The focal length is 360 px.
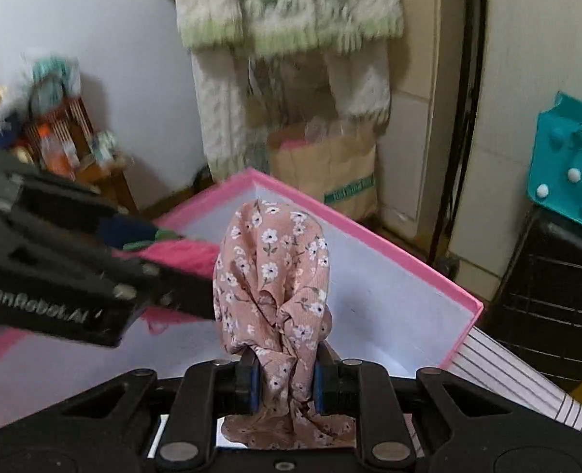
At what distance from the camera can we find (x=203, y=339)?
0.288 m

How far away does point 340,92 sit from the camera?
0.982 metres

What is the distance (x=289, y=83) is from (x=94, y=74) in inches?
26.31

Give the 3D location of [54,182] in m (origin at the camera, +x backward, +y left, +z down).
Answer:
(-0.157, 0.122, -0.031)

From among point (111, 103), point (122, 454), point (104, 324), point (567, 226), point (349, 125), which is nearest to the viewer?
point (122, 454)

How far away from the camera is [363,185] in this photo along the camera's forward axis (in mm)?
1035

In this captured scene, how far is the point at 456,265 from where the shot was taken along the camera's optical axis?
102.5 centimetres

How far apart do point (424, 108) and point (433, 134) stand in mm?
86

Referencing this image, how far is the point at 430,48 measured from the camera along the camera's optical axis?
2.697 feet

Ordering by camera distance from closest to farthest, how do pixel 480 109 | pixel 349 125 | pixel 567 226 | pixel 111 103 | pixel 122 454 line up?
pixel 122 454 < pixel 567 226 < pixel 480 109 < pixel 349 125 < pixel 111 103

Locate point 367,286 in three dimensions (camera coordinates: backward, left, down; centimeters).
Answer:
(-22.6, -4.9, 3.1)

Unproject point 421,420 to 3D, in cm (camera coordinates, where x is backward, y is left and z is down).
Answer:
(-7.9, -3.4, 4.6)

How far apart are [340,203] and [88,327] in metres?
0.949

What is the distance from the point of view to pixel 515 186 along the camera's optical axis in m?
0.759

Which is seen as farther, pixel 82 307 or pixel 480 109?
pixel 480 109

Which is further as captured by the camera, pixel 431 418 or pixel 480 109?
pixel 480 109

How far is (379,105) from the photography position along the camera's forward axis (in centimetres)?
99.5

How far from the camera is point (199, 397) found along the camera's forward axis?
0.080 metres

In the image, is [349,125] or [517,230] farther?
[349,125]

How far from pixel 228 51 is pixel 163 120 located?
65.5cm

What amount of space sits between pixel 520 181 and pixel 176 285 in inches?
34.29

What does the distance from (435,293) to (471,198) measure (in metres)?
0.814

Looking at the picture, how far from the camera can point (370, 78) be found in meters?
0.939
